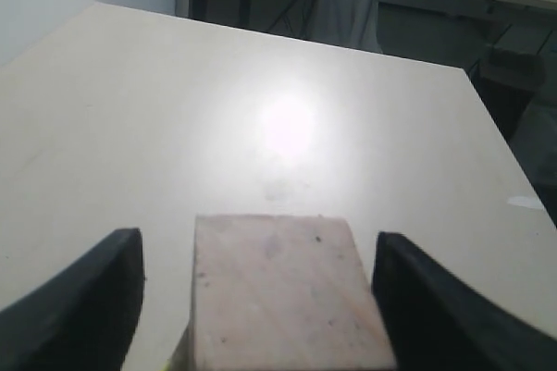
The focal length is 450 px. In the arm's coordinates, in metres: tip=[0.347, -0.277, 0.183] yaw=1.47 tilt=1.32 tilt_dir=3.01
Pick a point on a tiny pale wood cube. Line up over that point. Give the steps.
Tiny pale wood cube: pixel (284, 311)
Spot straight below the gripper: (265, 263)
Gap right in the image: about 0.002 m
Gap up in the image: about -0.025 m
Image right, in the arm's axes = (cos(yaw), sin(yaw)) = (cos(1.47), sin(1.47)) = (0.101, 0.995)
Image up, in the arm's axes = (-sin(yaw), cos(yaw)) = (-0.995, 0.101)
Move = gap right * image right + gap up * image up = 0.002 * (0.101, 0.995) + (-0.025) * (-0.995, 0.101) = (0.025, -0.001) m
Goal = tip + move = (0.347, -0.277) + (0.025, -0.001) = (0.372, -0.278) m
Length of the move = sqrt(0.025^2 + (-0.001)^2) = 0.025 m
Lined up to begin with (within 0.02 m)? 0.025 >= 0.02, so no
